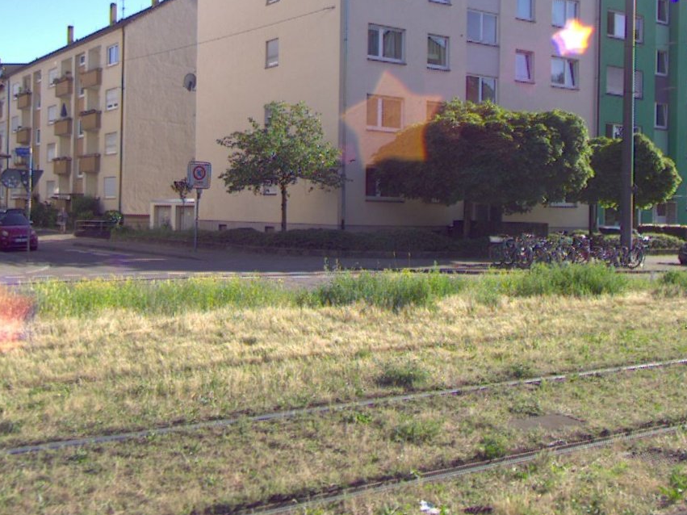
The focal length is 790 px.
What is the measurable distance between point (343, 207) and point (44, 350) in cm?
2512

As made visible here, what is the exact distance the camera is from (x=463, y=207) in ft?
103

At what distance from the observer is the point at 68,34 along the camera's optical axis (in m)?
66.4

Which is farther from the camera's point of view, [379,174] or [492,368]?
[379,174]

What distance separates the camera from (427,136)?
2831 centimetres

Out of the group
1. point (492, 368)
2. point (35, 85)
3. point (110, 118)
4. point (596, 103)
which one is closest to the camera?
point (492, 368)

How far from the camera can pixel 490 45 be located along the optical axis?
122ft

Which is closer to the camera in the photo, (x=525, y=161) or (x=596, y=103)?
(x=525, y=161)

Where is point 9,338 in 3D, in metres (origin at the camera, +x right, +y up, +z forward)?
(-3.54, -0.83, 8.08)

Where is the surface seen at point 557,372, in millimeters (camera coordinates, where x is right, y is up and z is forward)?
(1928, -1002, 7745)

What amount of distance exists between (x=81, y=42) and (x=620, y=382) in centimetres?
5276

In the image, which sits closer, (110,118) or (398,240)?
(398,240)

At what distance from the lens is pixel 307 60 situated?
109 feet

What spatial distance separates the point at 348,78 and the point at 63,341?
25452 millimetres

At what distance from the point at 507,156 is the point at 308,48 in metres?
9.99

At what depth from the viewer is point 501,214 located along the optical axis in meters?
38.3

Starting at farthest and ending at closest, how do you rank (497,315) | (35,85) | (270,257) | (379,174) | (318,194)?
(35,85) > (318,194) > (379,174) > (270,257) > (497,315)

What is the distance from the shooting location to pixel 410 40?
34178 millimetres

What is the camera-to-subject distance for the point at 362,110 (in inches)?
1292

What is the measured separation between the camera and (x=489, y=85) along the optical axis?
3786 centimetres

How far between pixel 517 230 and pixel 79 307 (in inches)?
976

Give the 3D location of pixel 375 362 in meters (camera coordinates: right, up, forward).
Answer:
(0.28, -0.94, 7.72)

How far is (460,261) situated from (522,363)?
61.3 feet
